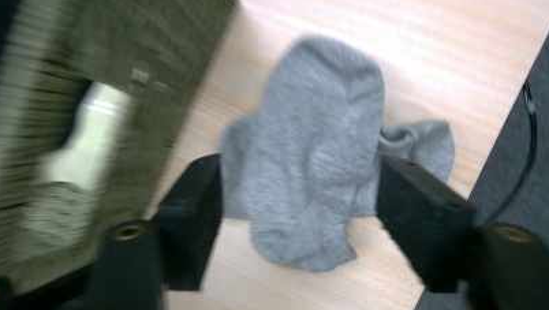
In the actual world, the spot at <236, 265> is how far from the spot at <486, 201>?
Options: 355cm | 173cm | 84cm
84cm
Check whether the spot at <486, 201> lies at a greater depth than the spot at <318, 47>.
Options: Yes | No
Yes
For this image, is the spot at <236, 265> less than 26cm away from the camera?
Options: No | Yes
Yes
